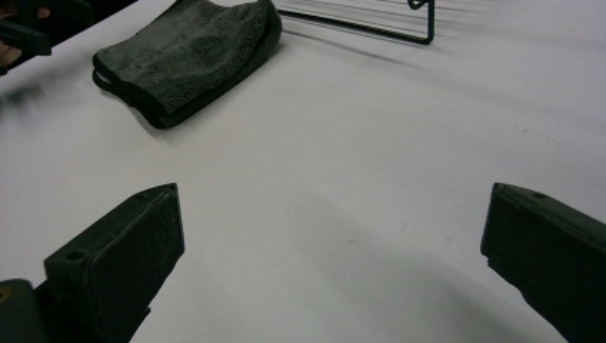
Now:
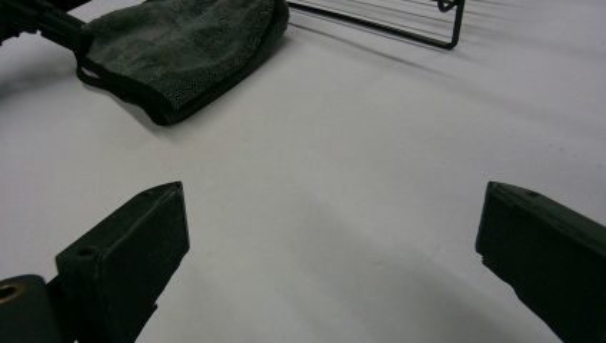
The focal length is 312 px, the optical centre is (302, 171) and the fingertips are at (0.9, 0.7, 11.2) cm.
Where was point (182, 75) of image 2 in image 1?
[177, 81]
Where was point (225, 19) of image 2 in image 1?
[224, 30]
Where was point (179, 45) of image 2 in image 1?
[179, 52]
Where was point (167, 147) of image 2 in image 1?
[165, 149]
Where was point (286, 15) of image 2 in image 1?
[278, 27]
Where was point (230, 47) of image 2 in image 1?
[225, 56]
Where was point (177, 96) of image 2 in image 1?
[171, 102]
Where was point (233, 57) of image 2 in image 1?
[226, 66]
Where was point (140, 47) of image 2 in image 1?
[149, 56]
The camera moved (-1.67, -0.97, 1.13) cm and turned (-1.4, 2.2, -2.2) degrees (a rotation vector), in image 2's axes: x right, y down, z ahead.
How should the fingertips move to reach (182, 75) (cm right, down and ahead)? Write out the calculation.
In image 1: (177, 81)
Lens distortion: small
With the camera's turn undone = (177, 81) rotated by (1.4, -2.2, 2.2) degrees = (166, 66)
Parallax in x = 166 - 182 = -16 px
Pixels from centre = 166 - 302 = -136 px
Depth = (focal length * move right - pixels from centre * move ahead) / parallax = (312 * (-1.67) - (-136) * 1.13) / (-16) = (-521.04 - (-153.68)) / (-16) = -367.36 / (-16) = 23.0 cm
Right of the camera = (x - centre x) * depth / focal length = (182 - 302) * 23.0 / 312 = -8.8 cm
Down from the camera = (y - centre y) * depth / focal length = (75 - 171) * 23.0 / 312 = -7.1 cm
Offset = (right, down, depth) - fingertips = (-8.8, -7.1, 23.0) - (0.9, 0.7, 11.2) = (-9.7, -7.8, 11.8) cm
Would closing now pinch that exact spot? no
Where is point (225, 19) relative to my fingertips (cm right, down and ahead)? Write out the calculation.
In image 1: (224, 30)
Lens distortion: small
With the camera's turn undone = (224, 30) rotated by (1.4, -2.2, 2.2) degrees = (216, 16)
Parallax in x = 216 - 225 = -9 px, too small to triangulate
Depth ~ 26.7 cm
Right of the camera = (x - centre x) * depth / focal length = (225 - 302) * 26.7 / 312 = -6.6 cm
Down from the camera = (y - centre y) * depth / focal length = (19 - 171) * 26.7 / 312 = -13.0 cm
Offset = (right, down, depth) - fingertips = (-6.6, -13.0, 26.7) - (0.9, 0.7, 11.2) = (-7.5, -13.7, 15.5) cm
Would closing now pinch that exact spot? no
